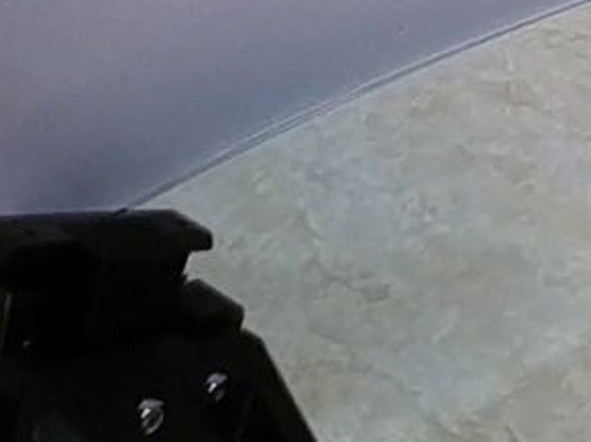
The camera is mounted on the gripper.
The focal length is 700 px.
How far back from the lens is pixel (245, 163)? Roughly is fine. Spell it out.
Fifty-six centimetres
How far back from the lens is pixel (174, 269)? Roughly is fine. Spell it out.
Fifteen centimetres
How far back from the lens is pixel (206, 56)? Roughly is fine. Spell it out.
Fifty-five centimetres
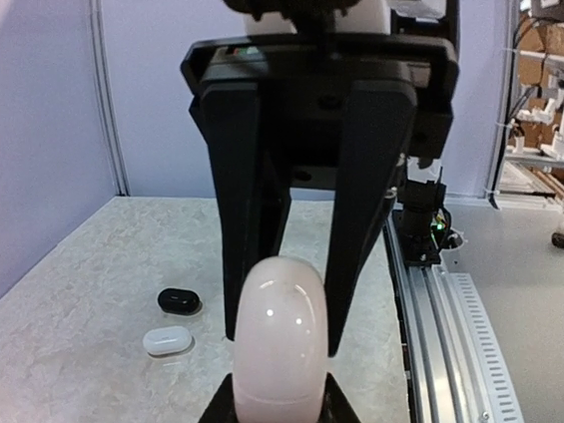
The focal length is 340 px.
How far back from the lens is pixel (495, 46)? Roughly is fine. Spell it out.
Sixty-one centimetres
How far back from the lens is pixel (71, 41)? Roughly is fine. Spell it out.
Sixty-six centimetres
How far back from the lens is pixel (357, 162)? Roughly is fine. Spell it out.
Nine centimetres
